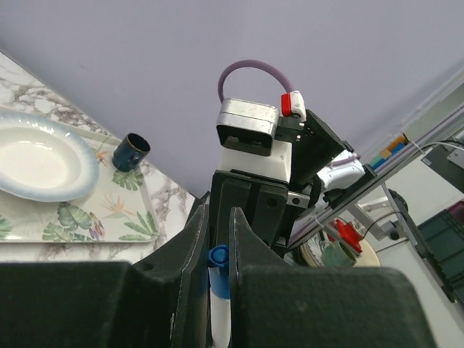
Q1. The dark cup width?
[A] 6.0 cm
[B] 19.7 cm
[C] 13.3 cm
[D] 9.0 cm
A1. A

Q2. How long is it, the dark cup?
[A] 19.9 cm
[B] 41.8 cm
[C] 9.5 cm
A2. C

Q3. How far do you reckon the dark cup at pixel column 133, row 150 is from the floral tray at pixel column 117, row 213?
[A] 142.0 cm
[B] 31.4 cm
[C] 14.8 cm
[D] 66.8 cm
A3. C

